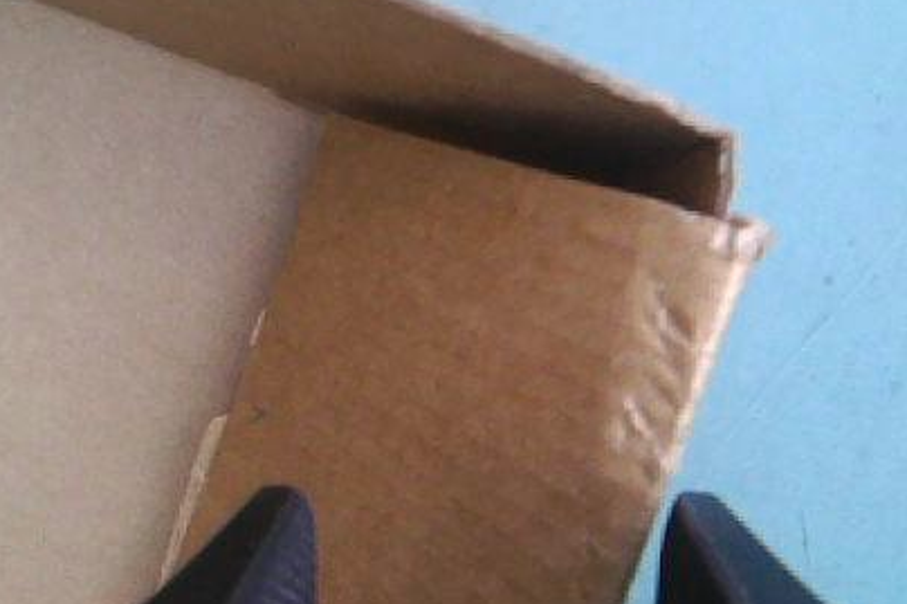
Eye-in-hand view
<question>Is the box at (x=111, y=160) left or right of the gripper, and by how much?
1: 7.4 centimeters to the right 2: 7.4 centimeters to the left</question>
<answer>2: 7.4 centimeters to the left</answer>
